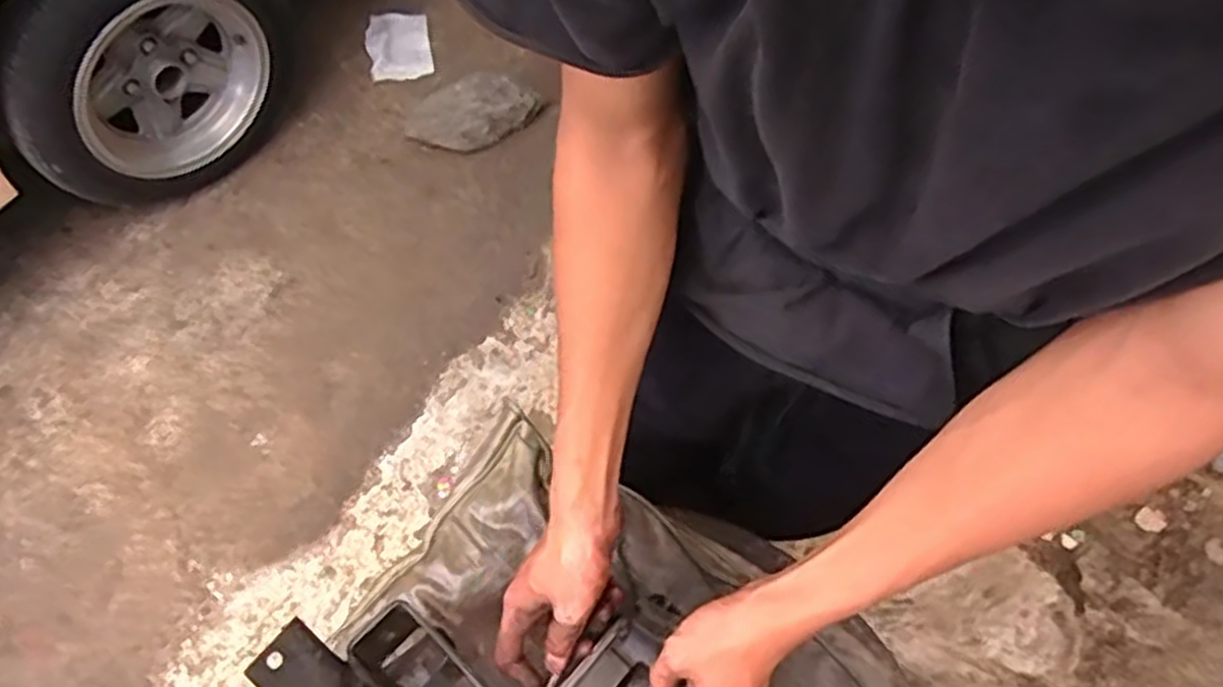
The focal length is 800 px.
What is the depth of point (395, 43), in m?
1.74
